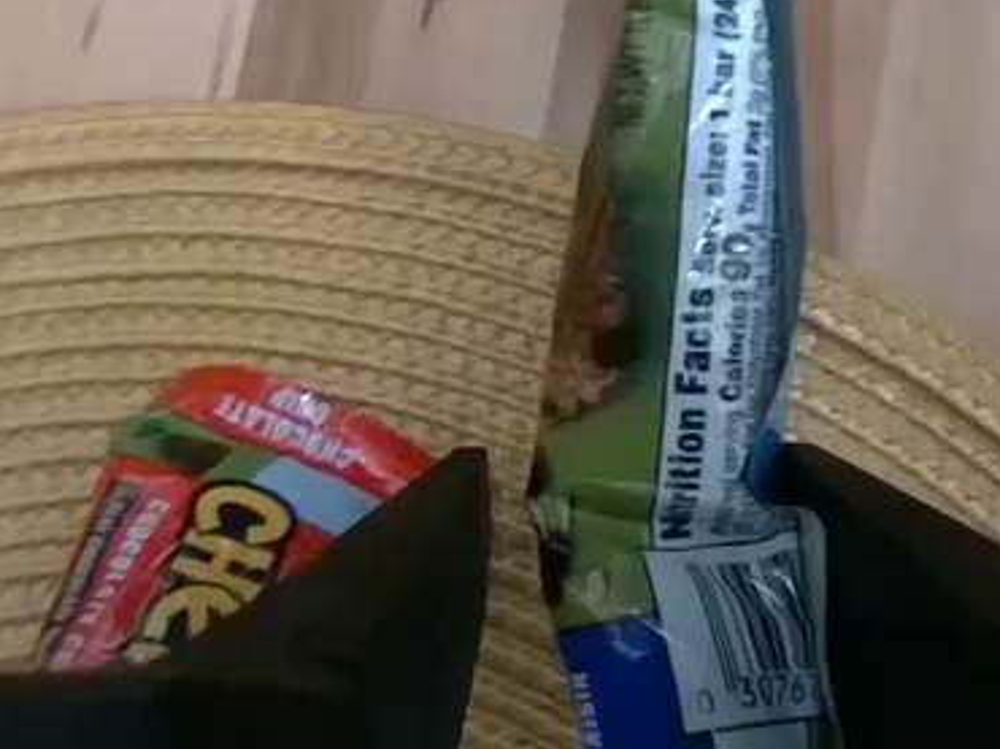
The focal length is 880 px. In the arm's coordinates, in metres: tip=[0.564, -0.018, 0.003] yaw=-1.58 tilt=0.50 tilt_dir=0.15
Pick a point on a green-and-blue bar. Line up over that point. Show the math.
Green-and-blue bar: at (674, 271)
Where the gripper would land: (631, 480)
Offset right in the image ≈ 0.005 m
Offset up in the image ≈ 0.021 m
Image right, in the arm's axes = (cos(yaw), sin(yaw)) = (cos(-1.58), sin(-1.58)) = (-0.009, -1.000)
Image up, in the arm's axes = (-sin(yaw), cos(yaw)) = (1.000, -0.009)
Move = offset right * image right + offset up * image up = 0.005 * (-0.009, -1.000) + 0.021 * (1.000, -0.009) = (0.021, -0.005) m
Goal = tip + move = (0.564, -0.018) + (0.021, -0.005) = (0.585, -0.023) m
Distance to move = sqrt(0.021^2 + (-0.005)^2) = 0.022 m
Lined up before moving (within 0.02 m)? 0.022 >= 0.02, so no
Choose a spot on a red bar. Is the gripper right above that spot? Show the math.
Red bar: at (214, 515)
Where the gripper would land: (631, 480)
Offset right in the image ≈ -0.047 m
Offset up in the image ≈ -0.004 m
Image right, in the arm's axes = (cos(yaw), sin(yaw)) = (cos(-1.58), sin(-1.58)) = (-0.009, -1.000)
Image up, in the arm's axes = (-sin(yaw), cos(yaw)) = (1.000, -0.009)
Move = offset right * image right + offset up * image up = -0.047 * (-0.009, -1.000) + (-0.004) * (1.000, -0.009) = (-0.004, 0.047) m
Goal = tip + move = (0.564, -0.018) + (-0.004, 0.047) = (0.560, 0.029) m
Distance to move = sqrt((-0.004)^2 + 0.047^2) = 0.047 m
Lined up (within 0.02 m)? 0.047 >= 0.02, so no
